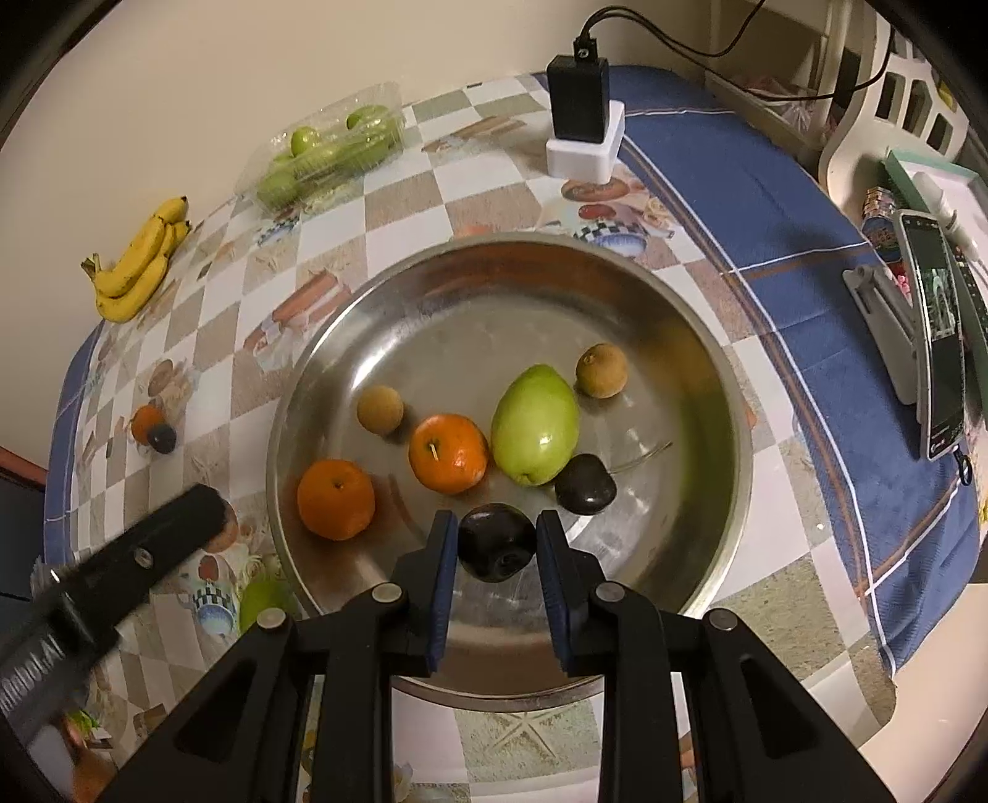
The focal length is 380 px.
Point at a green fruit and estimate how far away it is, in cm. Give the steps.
Location: (536, 416)
Opposite edges: (500, 468), (569, 387)
Apparent span = √((569 − 500)² + (468 − 387)²) = 106 px
Actual span ≈ 4.5 cm
Depth = focal length × actual span ÷ apparent span = 380 × 4.5 ÷ 106 = 16.1 cm
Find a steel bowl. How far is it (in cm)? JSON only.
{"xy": [461, 316], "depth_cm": 21.5}
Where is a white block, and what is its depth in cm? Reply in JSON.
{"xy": [571, 160], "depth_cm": 22.6}
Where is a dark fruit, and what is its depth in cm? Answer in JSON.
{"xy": [495, 533], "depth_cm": 11.7}
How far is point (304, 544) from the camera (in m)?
0.167
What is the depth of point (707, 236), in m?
0.206
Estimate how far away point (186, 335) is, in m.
0.284
